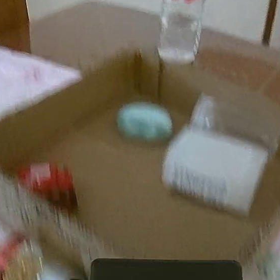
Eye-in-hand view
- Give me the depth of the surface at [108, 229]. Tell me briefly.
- About 312 mm.
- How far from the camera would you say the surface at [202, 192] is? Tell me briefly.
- Somewhere near 320 mm.
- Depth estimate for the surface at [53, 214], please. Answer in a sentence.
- That's 243 mm.
